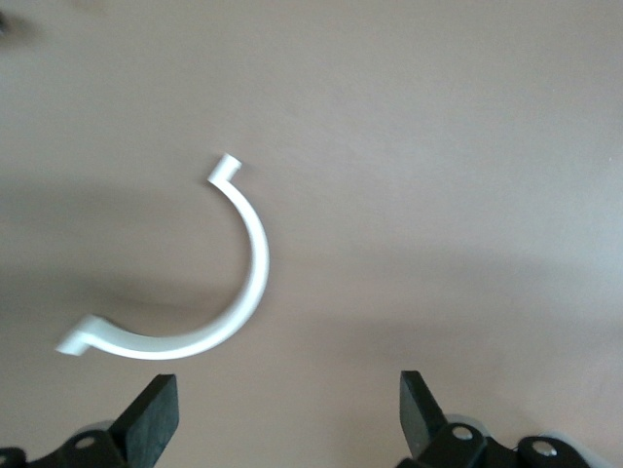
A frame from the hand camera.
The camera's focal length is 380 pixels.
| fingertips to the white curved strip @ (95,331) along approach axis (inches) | 4.9 |
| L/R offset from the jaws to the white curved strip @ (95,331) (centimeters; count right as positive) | -16.0 |
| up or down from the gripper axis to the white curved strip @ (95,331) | down |
